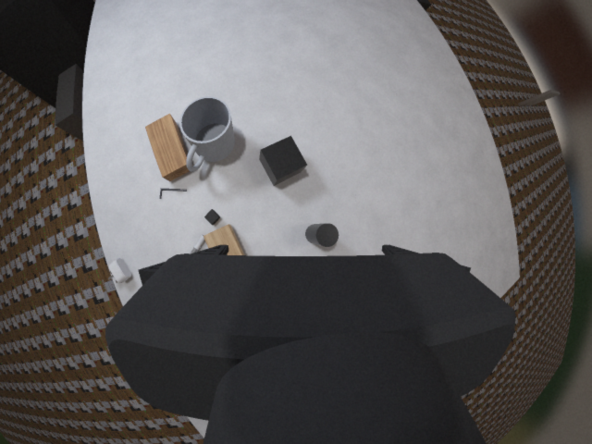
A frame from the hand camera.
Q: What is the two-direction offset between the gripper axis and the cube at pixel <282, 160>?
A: left: 2 cm / up: 4 cm
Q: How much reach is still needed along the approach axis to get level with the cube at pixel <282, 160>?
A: 28 cm
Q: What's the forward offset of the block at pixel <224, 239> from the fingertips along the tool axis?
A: 24 cm
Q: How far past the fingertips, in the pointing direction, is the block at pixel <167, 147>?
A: 27 cm
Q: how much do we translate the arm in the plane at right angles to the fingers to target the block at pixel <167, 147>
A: left: 23 cm / up: 7 cm
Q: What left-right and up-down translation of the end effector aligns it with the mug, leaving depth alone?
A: left: 17 cm / up: 11 cm
